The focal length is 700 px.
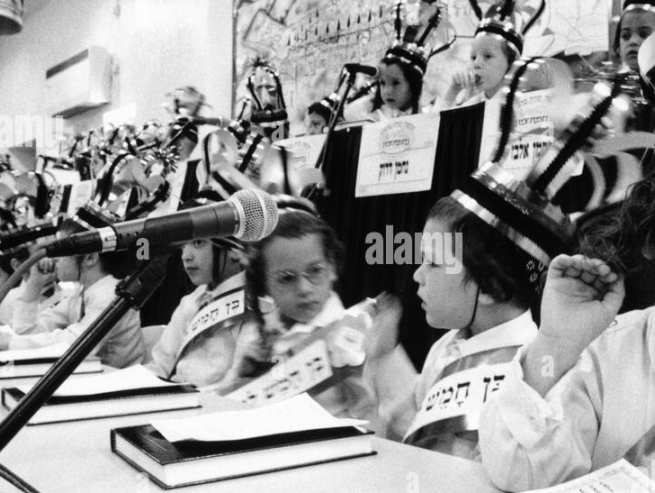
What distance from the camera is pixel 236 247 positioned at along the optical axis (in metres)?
2.29

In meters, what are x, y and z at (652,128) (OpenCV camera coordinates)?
(0.56, -0.20, 1.16)

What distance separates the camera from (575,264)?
0.88 m

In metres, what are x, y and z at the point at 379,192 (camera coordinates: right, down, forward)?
(0.14, -0.14, 1.82)

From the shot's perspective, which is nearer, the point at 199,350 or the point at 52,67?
the point at 199,350

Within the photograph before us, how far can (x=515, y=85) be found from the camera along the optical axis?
4.92 ft

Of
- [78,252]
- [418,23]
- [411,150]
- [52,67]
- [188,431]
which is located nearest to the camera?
[78,252]

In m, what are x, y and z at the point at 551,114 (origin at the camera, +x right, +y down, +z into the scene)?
(0.42, -0.24, 1.28)

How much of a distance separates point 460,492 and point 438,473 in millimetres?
93

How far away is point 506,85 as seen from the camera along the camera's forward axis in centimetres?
153

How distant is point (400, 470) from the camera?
931 mm

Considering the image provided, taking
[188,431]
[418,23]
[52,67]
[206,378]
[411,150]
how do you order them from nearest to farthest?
[188,431]
[411,150]
[206,378]
[418,23]
[52,67]

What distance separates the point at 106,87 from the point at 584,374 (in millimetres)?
5317

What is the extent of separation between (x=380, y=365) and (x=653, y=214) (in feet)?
3.61

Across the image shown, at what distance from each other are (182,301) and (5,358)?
72cm

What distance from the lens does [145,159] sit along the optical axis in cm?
303

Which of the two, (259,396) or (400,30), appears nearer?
(259,396)

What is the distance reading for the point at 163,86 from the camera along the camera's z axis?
4.97 metres

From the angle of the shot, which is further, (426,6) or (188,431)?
(426,6)

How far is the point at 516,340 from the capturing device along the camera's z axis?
136 centimetres

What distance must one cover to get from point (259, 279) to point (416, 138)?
27.8 inches

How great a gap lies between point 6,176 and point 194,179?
2.48 m

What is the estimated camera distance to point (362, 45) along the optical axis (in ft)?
11.2
